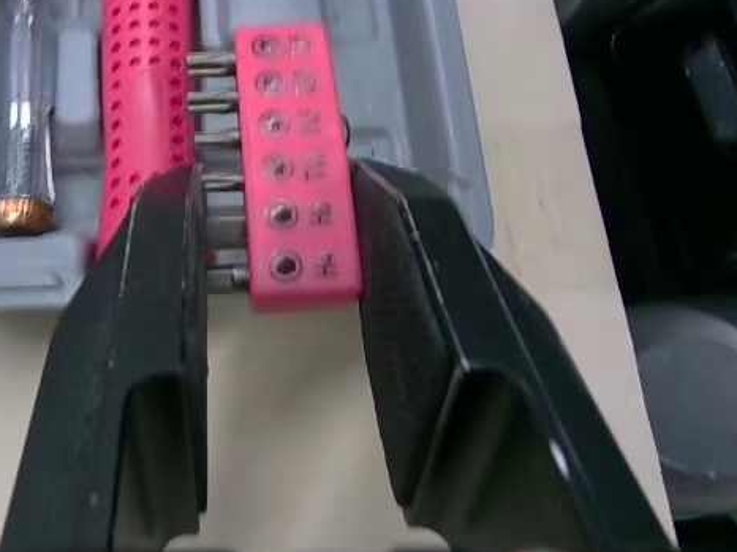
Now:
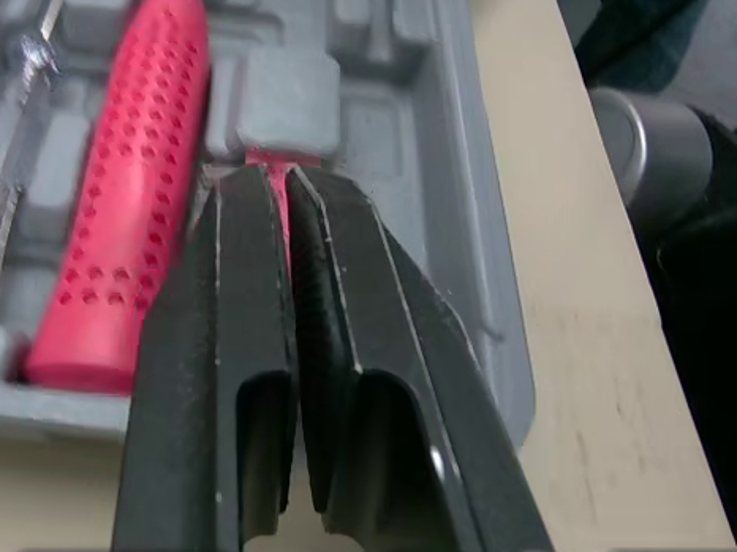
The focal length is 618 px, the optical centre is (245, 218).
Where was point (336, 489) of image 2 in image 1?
on the gripper
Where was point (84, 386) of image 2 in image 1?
hidden
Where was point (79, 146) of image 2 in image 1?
[90, 58]
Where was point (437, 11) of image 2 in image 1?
out of view
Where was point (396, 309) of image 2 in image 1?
on the gripper
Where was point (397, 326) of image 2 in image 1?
on the gripper
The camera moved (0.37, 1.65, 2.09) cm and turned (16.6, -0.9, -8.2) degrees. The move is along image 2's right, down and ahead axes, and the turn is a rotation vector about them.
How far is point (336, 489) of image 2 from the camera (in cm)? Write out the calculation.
Match in image 1: it moves with the camera, so can't triangulate
Depth ≈ 6.5 cm
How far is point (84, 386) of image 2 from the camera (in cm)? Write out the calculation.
Match in image 1: hidden, so can't triangulate
Depth ≈ 9.8 cm
